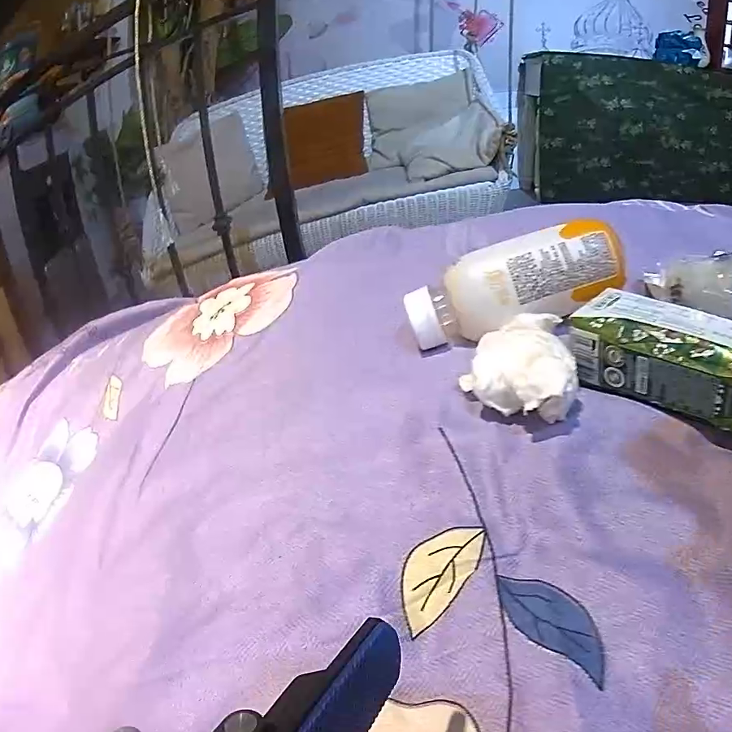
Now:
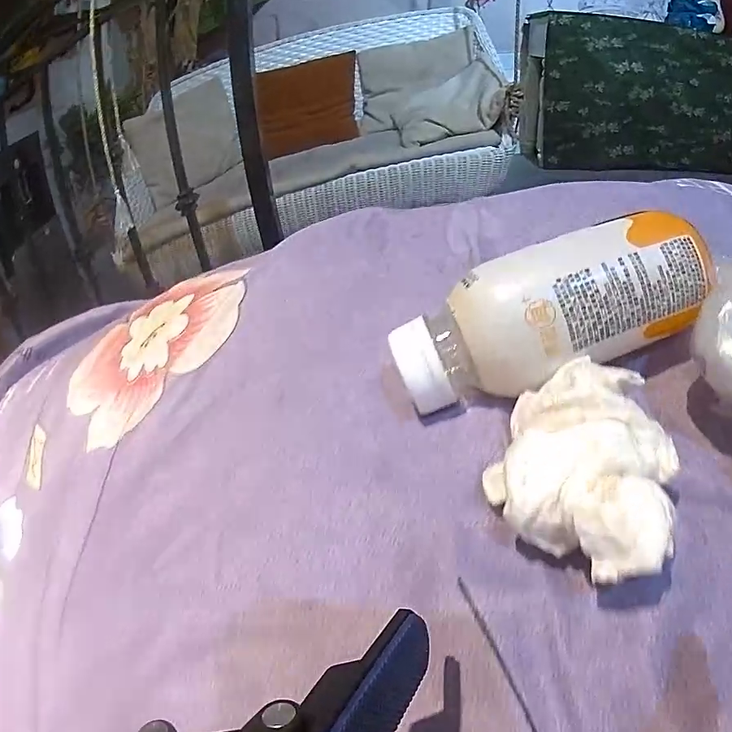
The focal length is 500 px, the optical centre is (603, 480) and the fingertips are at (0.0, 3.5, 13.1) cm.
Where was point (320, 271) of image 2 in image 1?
[353, 266]
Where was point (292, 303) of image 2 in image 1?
[333, 287]
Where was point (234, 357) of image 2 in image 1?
[289, 323]
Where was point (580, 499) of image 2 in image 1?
[516, 372]
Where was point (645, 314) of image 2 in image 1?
[570, 281]
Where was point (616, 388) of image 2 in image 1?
[545, 324]
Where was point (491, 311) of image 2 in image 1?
[468, 280]
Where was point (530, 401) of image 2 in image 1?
[491, 334]
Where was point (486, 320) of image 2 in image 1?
[464, 285]
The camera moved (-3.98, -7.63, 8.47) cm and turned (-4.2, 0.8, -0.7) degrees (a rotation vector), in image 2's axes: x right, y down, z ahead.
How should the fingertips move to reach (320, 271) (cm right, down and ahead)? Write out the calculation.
Same point in image 1: (353, 266)
Lens distortion: too large to triangulate
Depth ≈ 23.8 cm
Right of the camera ≈ -16.4 cm
Down from the camera ≈ -12.2 cm
From the fingertips = (right, down, depth) - fingertips = (-16.4, -12.2, 23.8) - (0.0, 3.5, 13.1) = (-16.4, -15.7, 10.7) cm
Between the fingers? no
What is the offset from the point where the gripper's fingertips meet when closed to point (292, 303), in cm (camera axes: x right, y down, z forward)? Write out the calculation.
Same point in image 1: (333, 287)
Lens distortion: too large to triangulate
Depth ≈ 22.4 cm
Right of the camera ≈ -17.1 cm
Down from the camera ≈ -9.8 cm
From the fingertips = (right, down, depth) - fingertips = (-17.1, -9.8, 22.4) - (0.0, 3.5, 13.1) = (-17.1, -13.3, 9.3) cm
Between the fingers? no
